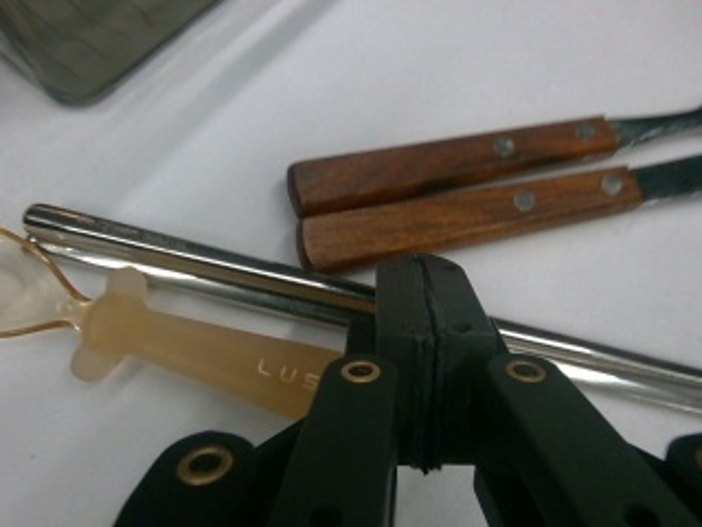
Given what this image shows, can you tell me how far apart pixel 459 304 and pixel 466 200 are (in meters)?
0.055

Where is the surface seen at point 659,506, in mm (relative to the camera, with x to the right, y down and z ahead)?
(30, 23, 44)

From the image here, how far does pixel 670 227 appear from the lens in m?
0.141

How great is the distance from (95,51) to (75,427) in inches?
3.96

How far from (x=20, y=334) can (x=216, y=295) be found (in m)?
0.048

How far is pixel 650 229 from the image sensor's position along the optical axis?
141mm

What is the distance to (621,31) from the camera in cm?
17.2

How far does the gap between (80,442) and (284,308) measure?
5.6 centimetres

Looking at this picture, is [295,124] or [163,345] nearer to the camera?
[163,345]

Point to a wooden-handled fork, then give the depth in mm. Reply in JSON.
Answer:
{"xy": [457, 165], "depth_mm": 134}

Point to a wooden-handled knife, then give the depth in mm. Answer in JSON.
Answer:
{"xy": [468, 216], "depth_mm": 128}

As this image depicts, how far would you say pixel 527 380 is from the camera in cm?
6.6

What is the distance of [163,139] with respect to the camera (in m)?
0.145

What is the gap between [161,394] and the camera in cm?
11.8

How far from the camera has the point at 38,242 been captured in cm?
12.7

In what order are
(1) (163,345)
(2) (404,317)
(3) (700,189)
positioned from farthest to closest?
(3) (700,189)
(1) (163,345)
(2) (404,317)

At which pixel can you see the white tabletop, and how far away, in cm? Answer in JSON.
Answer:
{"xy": [435, 88], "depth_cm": 15.7}

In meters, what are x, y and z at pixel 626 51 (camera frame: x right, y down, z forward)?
(0.100, -0.077, 0.168)

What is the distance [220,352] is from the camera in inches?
4.43

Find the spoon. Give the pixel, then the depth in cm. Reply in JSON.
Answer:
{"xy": [180, 350], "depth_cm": 11.3}
